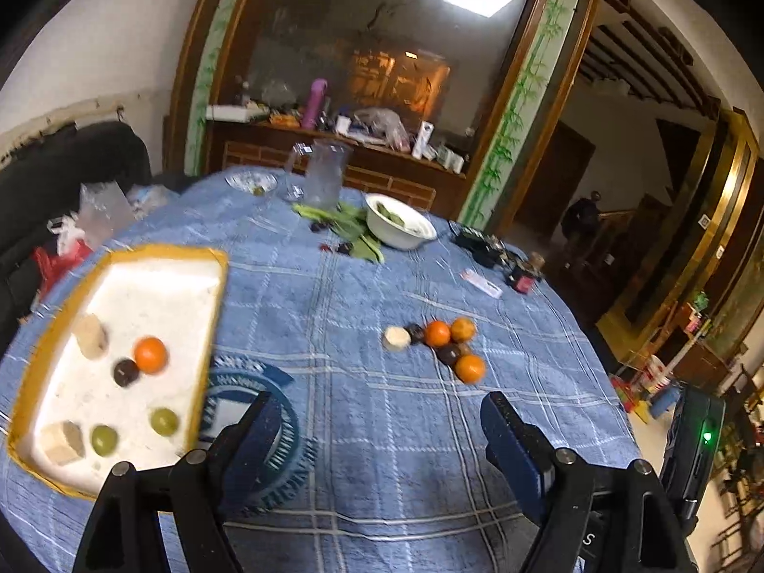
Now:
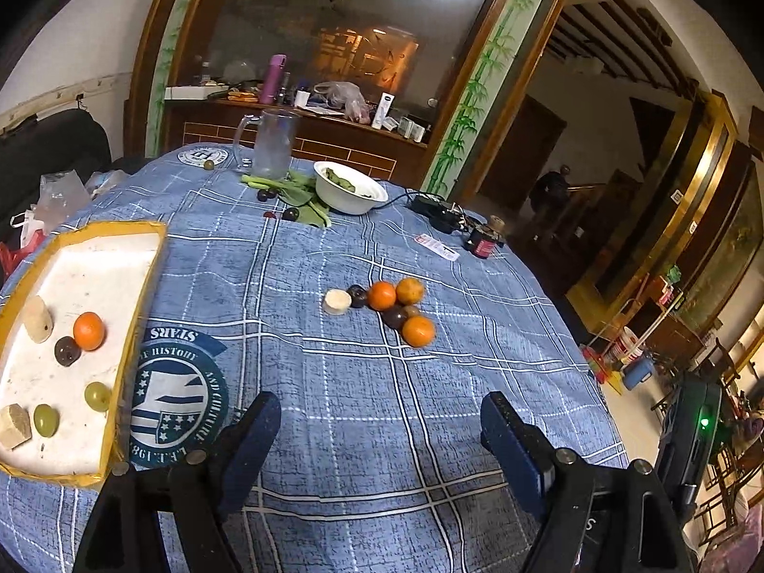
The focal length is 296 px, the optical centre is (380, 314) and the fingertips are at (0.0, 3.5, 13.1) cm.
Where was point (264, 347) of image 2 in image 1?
[333, 381]
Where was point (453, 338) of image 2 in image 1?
[499, 374]
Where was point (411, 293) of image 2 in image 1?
[464, 332]
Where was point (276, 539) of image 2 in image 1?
[346, 558]
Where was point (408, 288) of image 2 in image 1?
[461, 327]
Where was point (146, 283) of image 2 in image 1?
[209, 310]
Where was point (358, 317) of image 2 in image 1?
[415, 354]
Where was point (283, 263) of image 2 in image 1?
[343, 298]
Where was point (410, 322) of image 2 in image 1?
[463, 360]
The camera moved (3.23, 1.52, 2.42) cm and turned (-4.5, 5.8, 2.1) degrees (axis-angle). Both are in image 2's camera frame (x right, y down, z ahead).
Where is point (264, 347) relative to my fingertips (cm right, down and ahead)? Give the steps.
Match in image 1: (333, 381)
Lens distortion: too large to triangulate
Depth ≈ 25.2 cm
Right of the camera ≈ -10.5 cm
Down from the camera ≈ 3.0 cm
Offset = (right, down, depth) − fingertips = (-10.5, 3.0, 25.2) − (0.0, 3.5, 13.1) = (-10.5, -0.5, 12.1) cm
Would closing now pinch that exact spot? no
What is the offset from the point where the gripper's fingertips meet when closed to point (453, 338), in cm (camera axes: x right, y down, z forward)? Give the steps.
Match in image 1: (499, 374)
Lens distortion: too large to triangulate
Depth ≈ 36.2 cm
Right of the camera ≈ 9.1 cm
Down from the camera ≈ 3.0 cm
Offset = (right, down, depth) − fingertips = (9.1, 3.0, 36.2) − (0.0, 3.5, 13.1) = (9.1, -0.5, 23.1) cm
Would closing now pinch that exact spot? no
